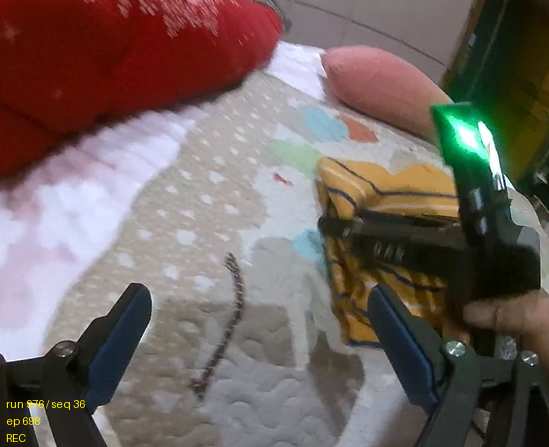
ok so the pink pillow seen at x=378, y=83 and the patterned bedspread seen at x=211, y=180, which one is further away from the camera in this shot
The pink pillow
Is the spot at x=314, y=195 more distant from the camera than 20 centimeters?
Yes
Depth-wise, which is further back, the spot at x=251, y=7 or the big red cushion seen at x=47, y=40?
The spot at x=251, y=7
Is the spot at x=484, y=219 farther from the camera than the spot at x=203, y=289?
No
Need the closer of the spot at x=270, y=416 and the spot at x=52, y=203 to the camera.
The spot at x=270, y=416
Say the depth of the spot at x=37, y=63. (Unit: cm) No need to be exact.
17 centimeters
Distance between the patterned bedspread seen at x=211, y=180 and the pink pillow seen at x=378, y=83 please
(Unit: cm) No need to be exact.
49 centimeters
